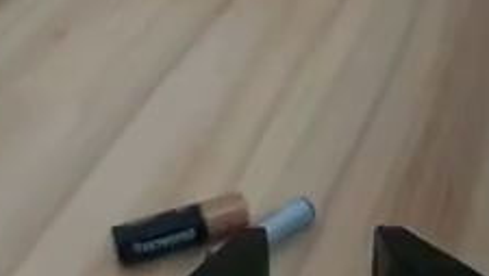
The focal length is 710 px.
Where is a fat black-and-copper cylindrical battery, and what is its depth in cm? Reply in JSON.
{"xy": [181, 229], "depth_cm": 24.7}
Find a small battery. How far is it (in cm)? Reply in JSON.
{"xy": [292, 218], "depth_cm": 25.3}
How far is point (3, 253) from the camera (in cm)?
25.2
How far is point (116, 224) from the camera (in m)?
0.261
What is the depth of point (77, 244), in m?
0.255
